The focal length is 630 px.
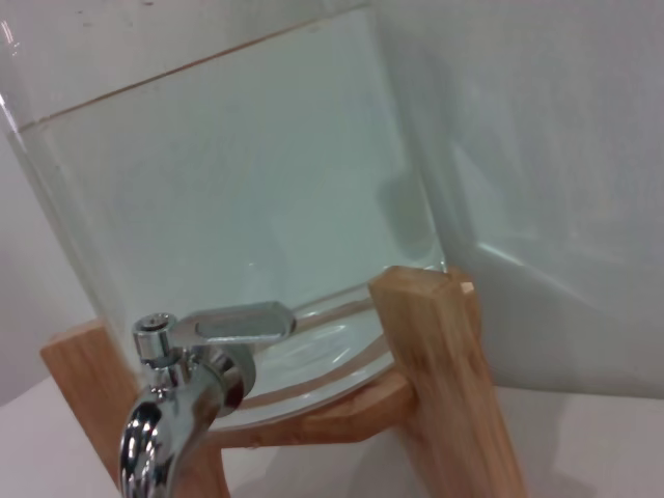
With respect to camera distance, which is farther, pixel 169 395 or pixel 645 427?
pixel 645 427

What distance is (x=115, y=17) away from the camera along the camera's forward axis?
20.3 centimetres

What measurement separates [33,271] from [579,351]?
58.5 centimetres

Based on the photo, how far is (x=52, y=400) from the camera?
0.612m

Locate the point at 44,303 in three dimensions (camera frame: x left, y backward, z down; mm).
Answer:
(336, -723, 59)

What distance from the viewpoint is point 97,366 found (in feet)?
0.936

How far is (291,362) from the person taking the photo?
0.269 meters

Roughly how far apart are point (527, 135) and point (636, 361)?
0.136 metres

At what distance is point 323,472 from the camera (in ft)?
1.218

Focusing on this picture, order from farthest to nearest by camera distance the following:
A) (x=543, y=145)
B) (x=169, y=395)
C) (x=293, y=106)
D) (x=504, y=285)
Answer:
1. (x=504, y=285)
2. (x=543, y=145)
3. (x=293, y=106)
4. (x=169, y=395)

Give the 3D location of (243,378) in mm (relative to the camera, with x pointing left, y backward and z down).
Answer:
(34, -226, 45)

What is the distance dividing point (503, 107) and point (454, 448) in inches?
6.75

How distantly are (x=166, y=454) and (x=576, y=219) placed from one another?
229 mm

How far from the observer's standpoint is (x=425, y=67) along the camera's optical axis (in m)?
0.329

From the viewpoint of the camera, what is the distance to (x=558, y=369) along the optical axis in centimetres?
36.9

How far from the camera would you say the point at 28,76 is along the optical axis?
216 millimetres

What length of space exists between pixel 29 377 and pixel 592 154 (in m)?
0.774

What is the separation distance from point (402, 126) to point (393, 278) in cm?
15.6

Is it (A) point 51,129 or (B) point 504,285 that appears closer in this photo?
(A) point 51,129

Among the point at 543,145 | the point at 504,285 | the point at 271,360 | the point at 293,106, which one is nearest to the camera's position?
the point at 293,106

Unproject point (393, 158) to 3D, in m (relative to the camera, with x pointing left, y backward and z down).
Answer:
(-0.023, -0.261, -0.039)

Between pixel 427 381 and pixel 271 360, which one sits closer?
pixel 427 381

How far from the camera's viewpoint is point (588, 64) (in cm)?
28.4
